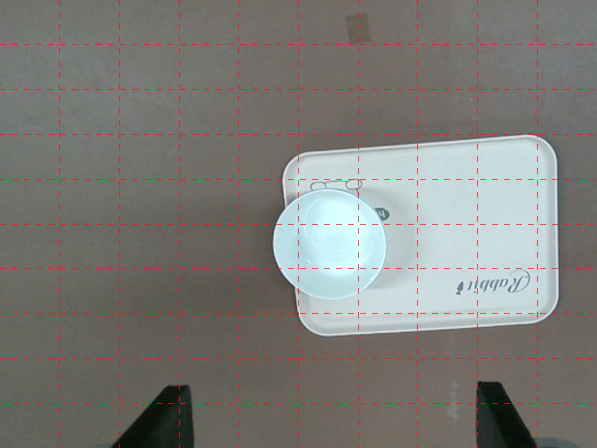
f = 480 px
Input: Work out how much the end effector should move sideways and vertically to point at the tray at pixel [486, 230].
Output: right: 14.6 cm, up: 0.5 cm
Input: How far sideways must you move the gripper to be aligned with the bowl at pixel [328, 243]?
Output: left: 3.3 cm
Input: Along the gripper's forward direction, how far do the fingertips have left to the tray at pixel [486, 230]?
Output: 38.8 cm
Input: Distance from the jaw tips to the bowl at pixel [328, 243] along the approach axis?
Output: 38.2 cm
